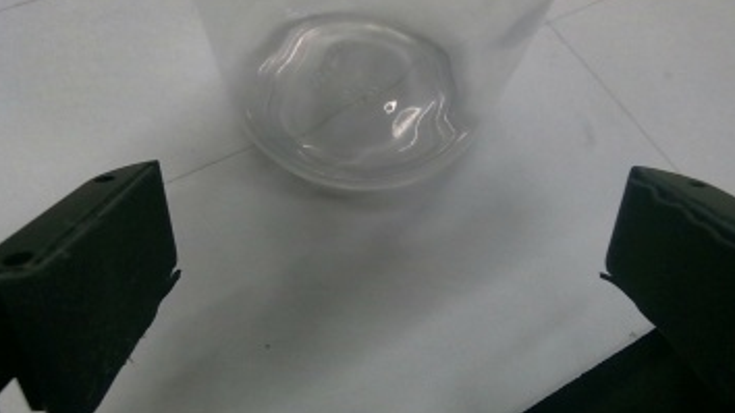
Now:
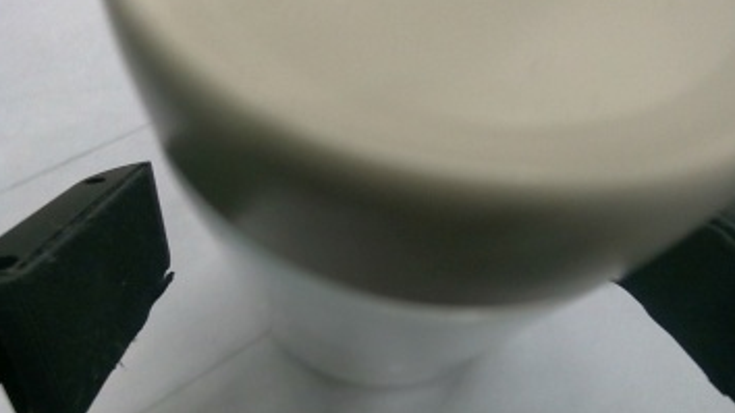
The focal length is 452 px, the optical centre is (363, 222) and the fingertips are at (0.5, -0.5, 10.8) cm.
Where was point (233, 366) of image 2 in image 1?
[212, 173]
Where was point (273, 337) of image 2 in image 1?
[255, 152]
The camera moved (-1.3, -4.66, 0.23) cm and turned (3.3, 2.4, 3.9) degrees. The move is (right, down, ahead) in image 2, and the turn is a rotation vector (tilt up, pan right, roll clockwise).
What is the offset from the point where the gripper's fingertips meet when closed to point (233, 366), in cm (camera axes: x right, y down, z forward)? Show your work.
Match in image 1: (212, 173)
Lens distortion: small
Without the rotation = (212, 173) rotated by (-3.3, -2.4, -3.9) degrees = (189, 210)
Parallax in y = 210 - 366 = -156 px
Pixels from centre = 210 - 222 = -12 px
Depth = (focal length × move down - pixels from centre × move ahead) / parallax = (452 × (-4.66) - (-12) × 0.23) / (-156) = (-2106.32 - (-2.76)) / (-156) = -2103.56 / (-156) = 13.5 cm
Right of the camera = (x - centre x) × depth / focal length = (233 - 363) × 13.5 / 452 = -3.9 cm
Down from the camera = (y - centre y) × depth / focal length = (366 - 222) × 13.5 / 452 = 4.3 cm
Offset = (right, down, depth) - fingertips = (-3.9, 4.3, 13.5) - (0.5, -0.5, 10.8) = (-4.4, 4.8, 2.7) cm
Would closing now pinch that exact spot? no
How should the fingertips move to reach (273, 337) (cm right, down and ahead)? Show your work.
Match in image 1: (255, 152)
Lens distortion: small
Without the rotation = (255, 152) rotated by (-3.3, -2.4, -3.9) degrees = (232, 186)
Parallax in y = 186 - 337 = -151 px
Pixels from centre = 186 - 222 = -36 px
Depth = (focal length × move down - pixels from centre × move ahead) / parallax = (452 × (-4.66) - (-36) × 0.23) / (-151) = (-2106.32 - (-8.28)) / (-151) = -2098.04 / (-151) = 13.9 cm
Right of the camera = (x - centre x) × depth / focal length = (273 - 363) × 13.9 / 452 = -2.8 cm
Down from the camera = (y - centre y) × depth / focal length = (337 - 222) × 13.9 / 452 = 3.5 cm
Offset = (right, down, depth) - fingertips = (-2.8, 3.5, 13.9) - (0.5, -0.5, 10.8) = (-3.3, 4.0, 3.1) cm
Would closing now pinch that exact spot? no
